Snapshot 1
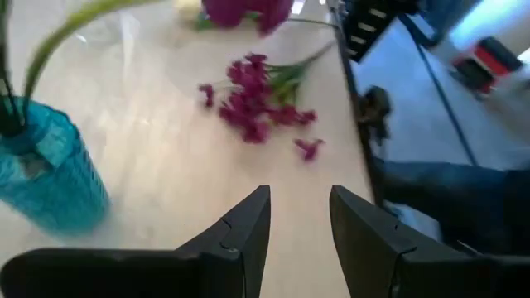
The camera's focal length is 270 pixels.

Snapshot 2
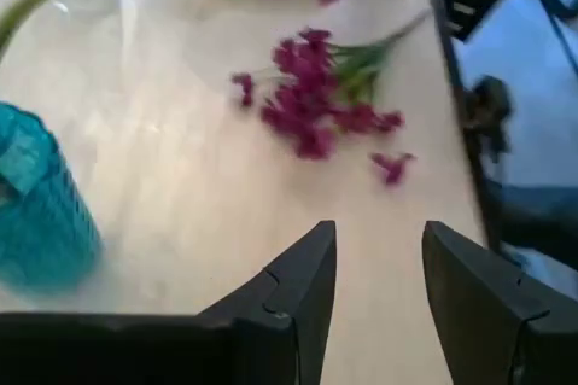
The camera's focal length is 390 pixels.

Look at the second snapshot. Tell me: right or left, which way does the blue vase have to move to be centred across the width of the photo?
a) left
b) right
b
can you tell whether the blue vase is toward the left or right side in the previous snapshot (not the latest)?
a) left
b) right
a
